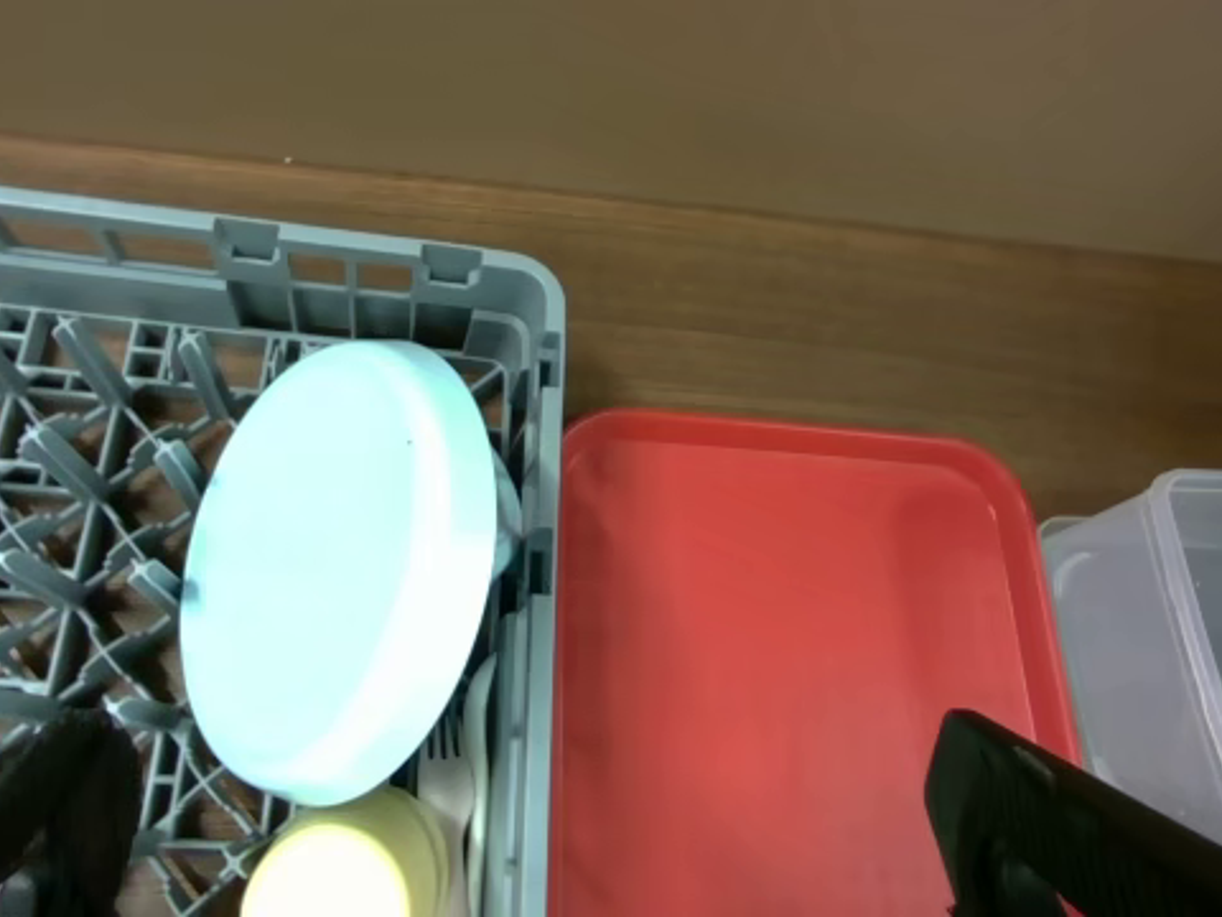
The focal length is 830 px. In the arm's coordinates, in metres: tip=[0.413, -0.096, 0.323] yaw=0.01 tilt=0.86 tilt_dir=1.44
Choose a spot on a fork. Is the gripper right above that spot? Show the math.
Fork: at (444, 765)
Spot straight below the gripper: (422, 784)
Offset right in the image ≈ 0.009 m
Offset up in the image ≈ 0.009 m
Image right, in the arm's axes = (cos(yaw), sin(yaw)) = (cos(0.01), sin(0.01)) = (1.000, 0.010)
Image up, in the arm's axes = (-sin(yaw), cos(yaw)) = (-0.010, 1.000)
Move = offset right * image right + offset up * image up = 0.009 * (1.000, 0.010) + 0.009 * (-0.010, 1.000) = (0.009, 0.009) m
New position = tip + move = (0.413, -0.096) + (0.009, 0.009) = (0.422, -0.087) m
Distance to move = sqrt(0.009^2 + 0.009^2) = 0.013 m
Lined up (within 0.02 m)? 0.013 < 0.02, so yes
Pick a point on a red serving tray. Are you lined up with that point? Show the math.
Red serving tray: at (805, 602)
Spot straight below the gripper: (422, 784)
Offset right in the image ≈ 0.209 m
Offset up in the image ≈ 0.099 m
Image right, in the arm's axes = (cos(yaw), sin(yaw)) = (cos(0.01), sin(0.01)) = (1.000, 0.010)
Image up, in the arm's axes = (-sin(yaw), cos(yaw)) = (-0.010, 1.000)
Move = offset right * image right + offset up * image up = 0.209 * (1.000, 0.010) + 0.099 * (-0.010, 1.000) = (0.208, 0.101) m
New position = tip + move = (0.413, -0.096) + (0.208, 0.101) = (0.621, 0.005) m
Distance to move = sqrt(0.208^2 + 0.101^2) = 0.231 m
Lined up (within 0.02 m)? 0.231 >= 0.02, so no
